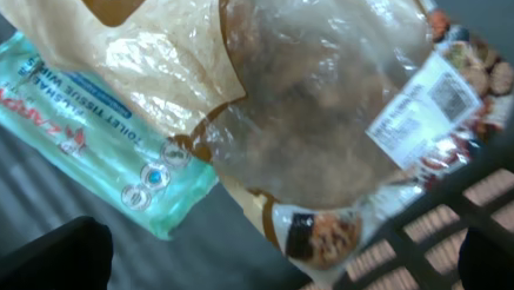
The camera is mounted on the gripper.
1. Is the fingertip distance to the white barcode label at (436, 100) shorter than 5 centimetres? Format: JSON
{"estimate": false}
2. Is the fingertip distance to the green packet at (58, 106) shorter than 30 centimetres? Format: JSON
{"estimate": true}
